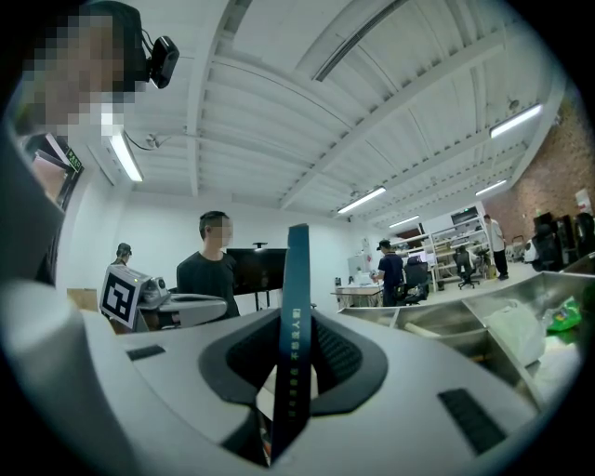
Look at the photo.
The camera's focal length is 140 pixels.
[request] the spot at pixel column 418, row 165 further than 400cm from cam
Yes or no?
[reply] No.
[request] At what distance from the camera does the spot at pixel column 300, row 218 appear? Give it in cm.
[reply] 329.6cm.
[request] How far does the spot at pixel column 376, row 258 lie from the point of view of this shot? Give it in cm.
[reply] 412.4cm.
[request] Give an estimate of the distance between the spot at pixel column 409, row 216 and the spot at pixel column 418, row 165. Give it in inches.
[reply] 88.1in.
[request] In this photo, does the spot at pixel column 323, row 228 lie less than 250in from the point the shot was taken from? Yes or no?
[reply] Yes.
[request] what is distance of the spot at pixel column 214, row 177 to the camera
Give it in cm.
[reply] 210.9cm.
